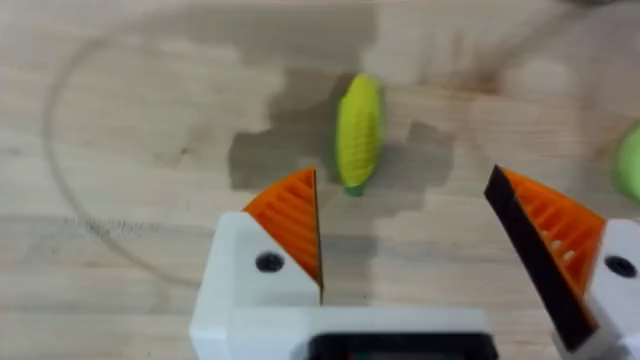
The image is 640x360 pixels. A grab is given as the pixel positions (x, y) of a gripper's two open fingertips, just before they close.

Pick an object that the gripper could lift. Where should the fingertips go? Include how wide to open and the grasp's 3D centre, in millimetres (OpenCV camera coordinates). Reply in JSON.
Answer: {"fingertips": [[314, 136], [388, 135]], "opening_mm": 46, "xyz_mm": [21, -29, 224]}

